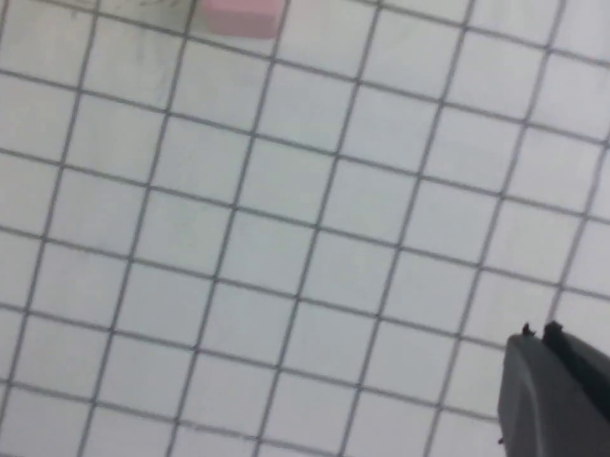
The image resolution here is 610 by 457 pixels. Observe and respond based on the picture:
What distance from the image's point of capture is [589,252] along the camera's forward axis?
1.110 ft

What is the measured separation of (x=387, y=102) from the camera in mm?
334

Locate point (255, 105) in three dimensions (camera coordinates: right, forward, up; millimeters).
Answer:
(-29, 335, 71)

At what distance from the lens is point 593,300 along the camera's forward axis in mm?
339

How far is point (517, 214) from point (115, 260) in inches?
9.33

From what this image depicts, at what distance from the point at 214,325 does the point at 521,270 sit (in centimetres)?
18.4

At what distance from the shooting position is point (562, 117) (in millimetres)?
333

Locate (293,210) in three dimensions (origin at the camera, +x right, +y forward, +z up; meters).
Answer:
(-0.007, 0.338, 0.011)

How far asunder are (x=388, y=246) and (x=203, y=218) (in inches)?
4.34

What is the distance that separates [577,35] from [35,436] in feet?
1.28

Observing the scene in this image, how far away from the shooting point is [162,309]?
340 millimetres

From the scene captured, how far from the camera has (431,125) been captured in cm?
33.4

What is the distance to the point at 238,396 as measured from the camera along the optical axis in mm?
341

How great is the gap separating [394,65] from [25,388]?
287 millimetres

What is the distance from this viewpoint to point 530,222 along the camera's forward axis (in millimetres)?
338

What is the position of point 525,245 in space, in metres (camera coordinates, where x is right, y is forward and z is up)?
(0.130, 0.338, -0.010)

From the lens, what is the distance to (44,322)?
34.0cm

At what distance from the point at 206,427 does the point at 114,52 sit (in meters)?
0.22
